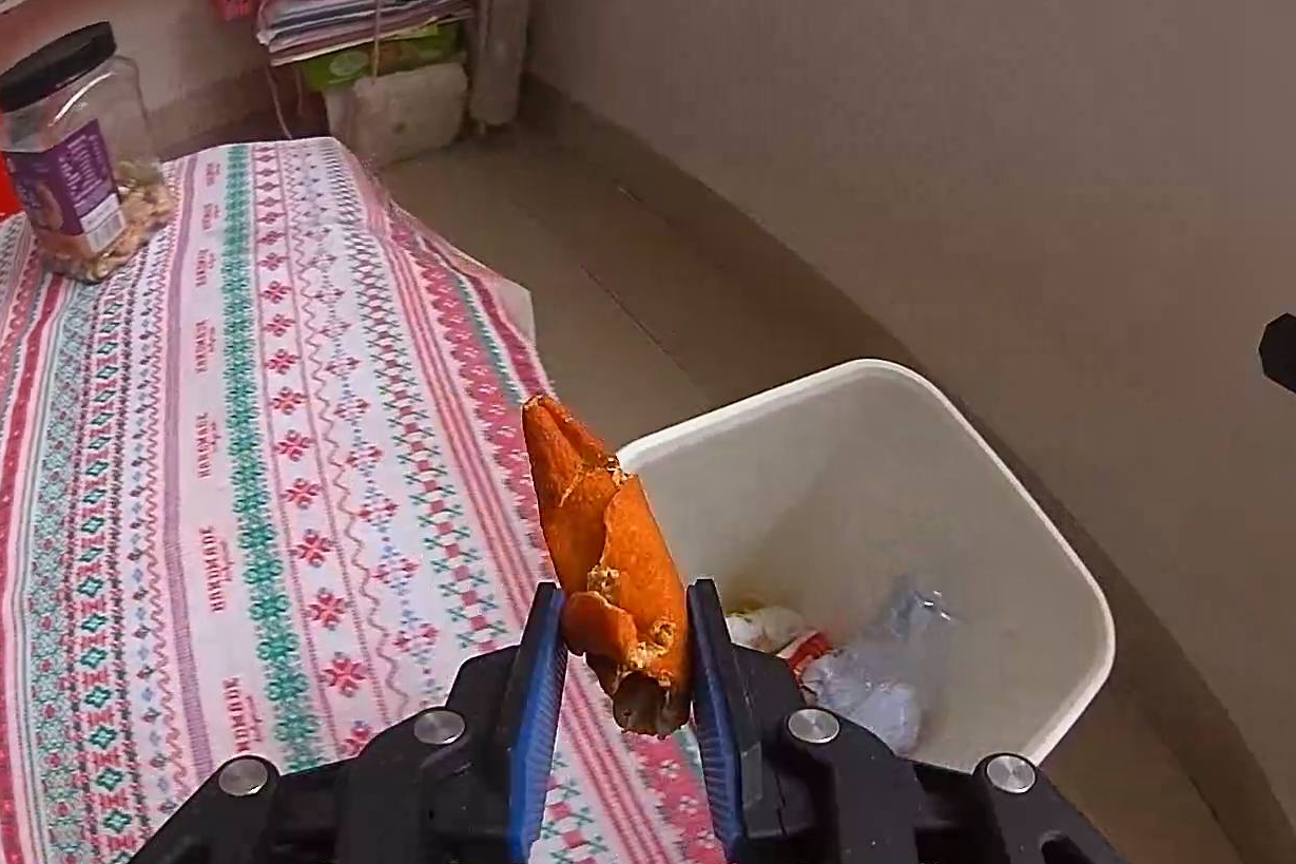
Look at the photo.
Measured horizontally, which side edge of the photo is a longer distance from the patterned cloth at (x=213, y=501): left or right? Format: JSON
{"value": "right"}

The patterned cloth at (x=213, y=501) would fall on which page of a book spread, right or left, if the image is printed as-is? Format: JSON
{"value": "left"}

